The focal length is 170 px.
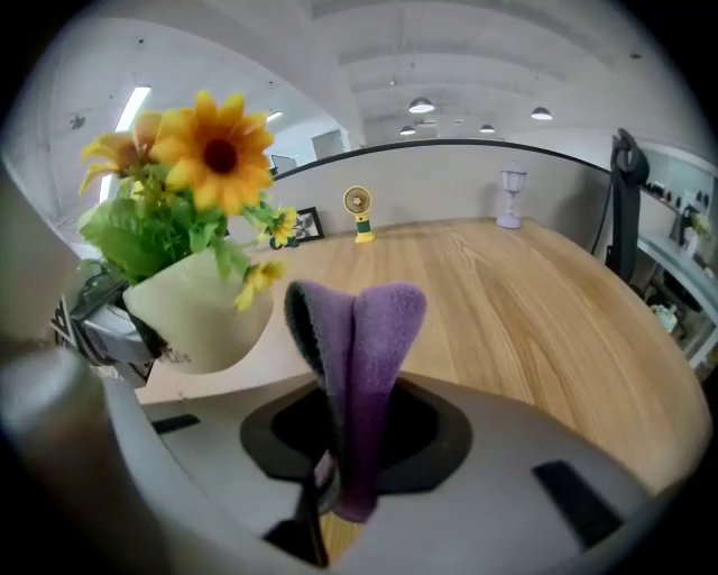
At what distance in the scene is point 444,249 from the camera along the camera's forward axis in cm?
35.0

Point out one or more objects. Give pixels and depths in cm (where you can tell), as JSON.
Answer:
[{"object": "folded purple cloth", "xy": [365, 348], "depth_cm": 7.4}, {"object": "counter", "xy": [540, 302]}]

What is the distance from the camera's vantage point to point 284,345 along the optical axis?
8.72 inches

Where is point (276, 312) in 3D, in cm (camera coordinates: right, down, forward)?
(-14.9, 5.1, 28.5)

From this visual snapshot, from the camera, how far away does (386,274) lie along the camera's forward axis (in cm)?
31.6

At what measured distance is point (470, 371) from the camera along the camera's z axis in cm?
14.3

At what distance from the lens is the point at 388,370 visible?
0.072 meters

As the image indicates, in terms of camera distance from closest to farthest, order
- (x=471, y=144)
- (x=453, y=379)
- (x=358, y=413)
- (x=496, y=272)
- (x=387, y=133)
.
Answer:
(x=358, y=413), (x=453, y=379), (x=496, y=272), (x=471, y=144), (x=387, y=133)

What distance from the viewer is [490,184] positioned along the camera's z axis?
0.420m

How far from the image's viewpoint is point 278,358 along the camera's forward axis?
8.02 inches

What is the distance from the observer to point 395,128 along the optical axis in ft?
14.473

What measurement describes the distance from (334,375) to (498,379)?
16.9 centimetres

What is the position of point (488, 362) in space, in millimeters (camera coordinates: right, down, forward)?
(137, 82, 143)

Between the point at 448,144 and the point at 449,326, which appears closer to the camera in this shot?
the point at 449,326

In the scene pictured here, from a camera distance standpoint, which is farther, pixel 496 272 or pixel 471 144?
pixel 471 144

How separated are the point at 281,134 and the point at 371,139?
2983 mm

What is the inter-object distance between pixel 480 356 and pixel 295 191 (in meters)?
0.648

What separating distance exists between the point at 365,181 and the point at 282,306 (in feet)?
1.443
